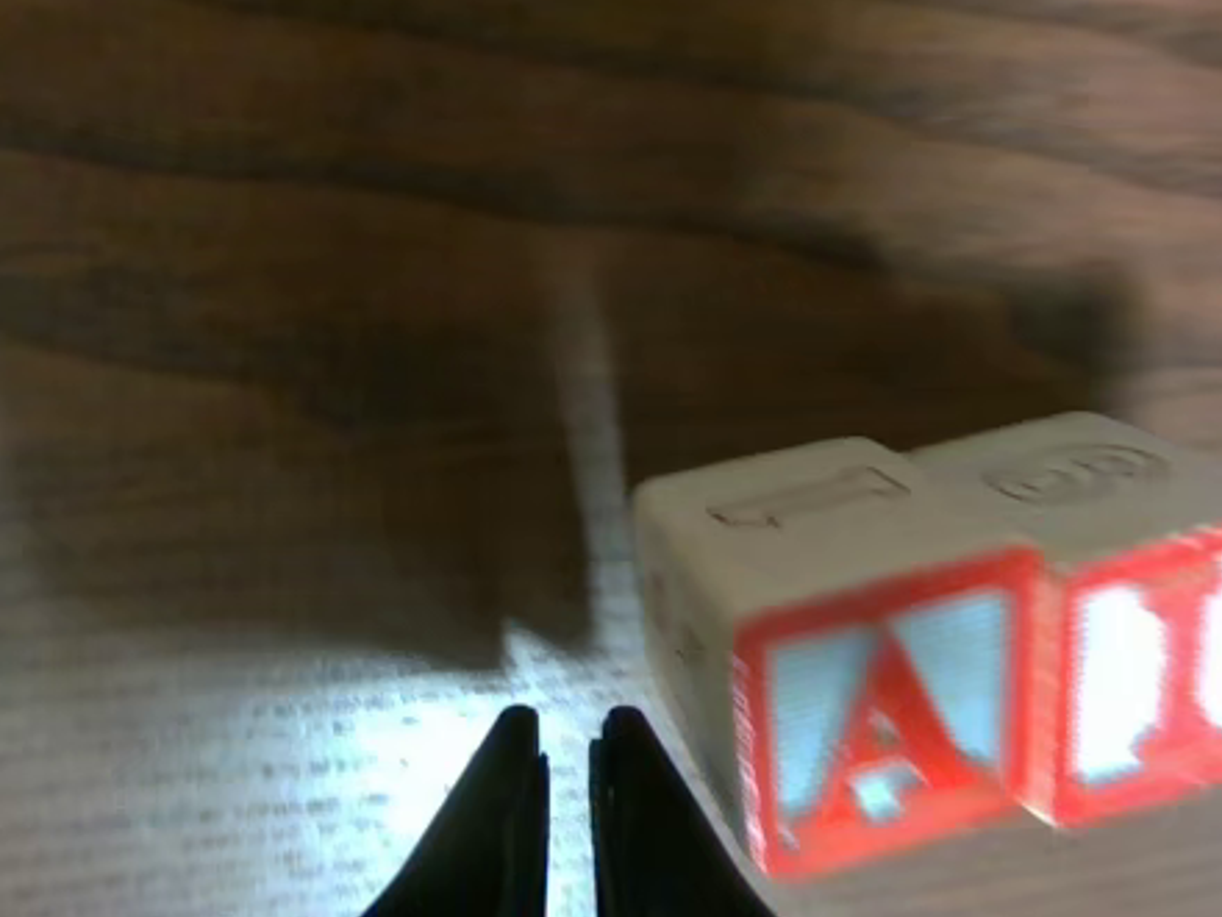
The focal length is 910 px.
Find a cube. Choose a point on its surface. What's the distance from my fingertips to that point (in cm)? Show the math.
Where the fingertips would meet: at (551, 759), depth ≈ 9.5 cm
Cube: at (1181, 546), depth ≈ 8.0 cm
Forward = object depth - fingertip depth = 8.0 - 9.5 = -1.5 cm
Right of the fingertips ≈ 5.7 cm
Down from the fingertips ≈ -2.4 cm
Straight-line distance = sqrt(forward^2 + right^2 + down^2) = sqrt((-1.5)^2 + 5.7^2 + (-2.4)^2) = 6.4 cm
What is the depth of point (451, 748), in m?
0.11
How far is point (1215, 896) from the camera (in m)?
0.15
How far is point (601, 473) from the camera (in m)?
0.10
